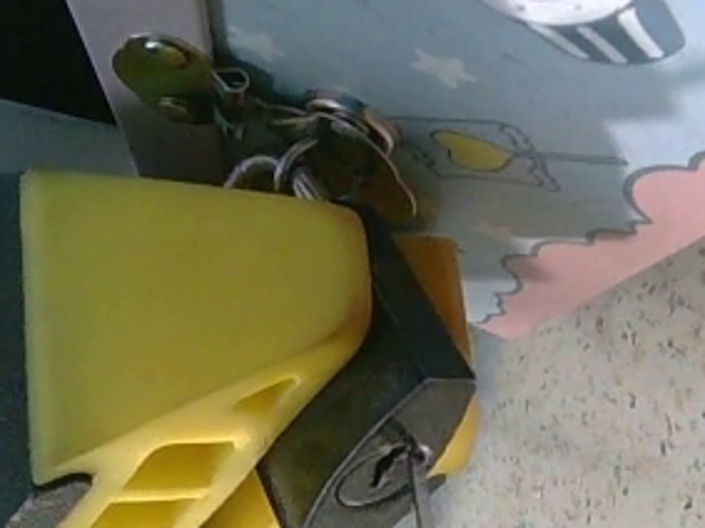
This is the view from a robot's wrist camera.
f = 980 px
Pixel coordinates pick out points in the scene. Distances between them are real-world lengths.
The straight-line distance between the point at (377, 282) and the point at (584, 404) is 15.2 cm.
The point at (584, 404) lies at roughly 24.3 cm from the camera.
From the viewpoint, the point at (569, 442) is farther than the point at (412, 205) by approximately 12.1 cm.
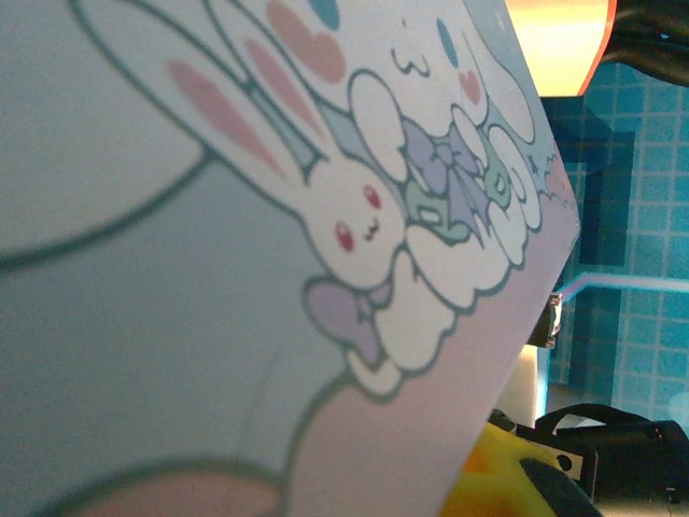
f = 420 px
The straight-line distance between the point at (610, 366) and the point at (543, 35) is 43.0 cm.
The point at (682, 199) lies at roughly 51.6 cm from the camera.
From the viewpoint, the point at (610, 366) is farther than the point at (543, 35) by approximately 21.8 cm.
